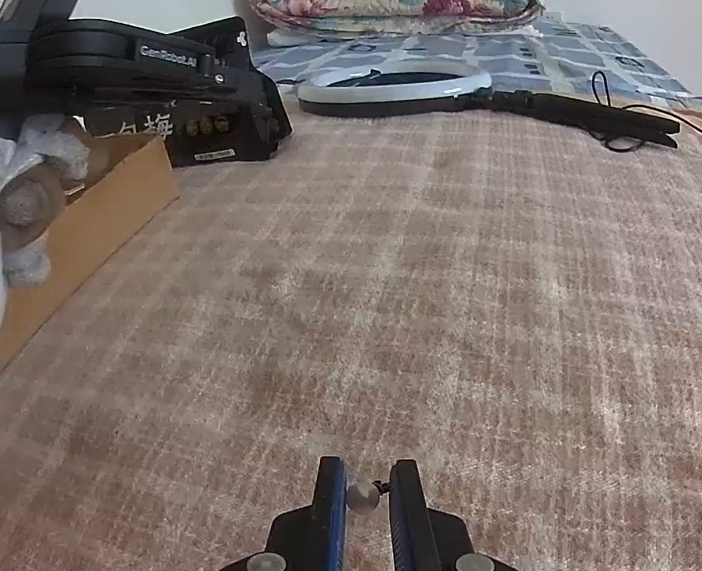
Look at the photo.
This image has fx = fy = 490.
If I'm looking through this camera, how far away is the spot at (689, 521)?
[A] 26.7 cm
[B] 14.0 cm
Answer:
B
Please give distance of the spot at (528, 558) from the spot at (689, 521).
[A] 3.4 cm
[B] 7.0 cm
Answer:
B
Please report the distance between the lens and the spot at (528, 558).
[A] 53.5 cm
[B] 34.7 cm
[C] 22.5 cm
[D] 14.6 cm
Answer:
D
